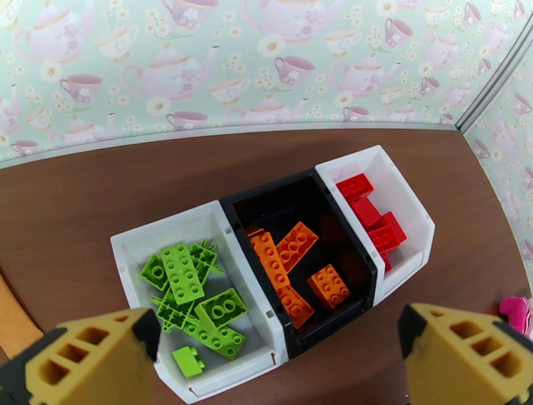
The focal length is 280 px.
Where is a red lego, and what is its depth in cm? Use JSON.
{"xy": [363, 208], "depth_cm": 36.3}
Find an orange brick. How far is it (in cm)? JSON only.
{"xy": [328, 286], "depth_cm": 30.9}
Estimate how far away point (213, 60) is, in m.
0.34
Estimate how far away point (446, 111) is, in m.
0.58
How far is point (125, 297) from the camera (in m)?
0.28
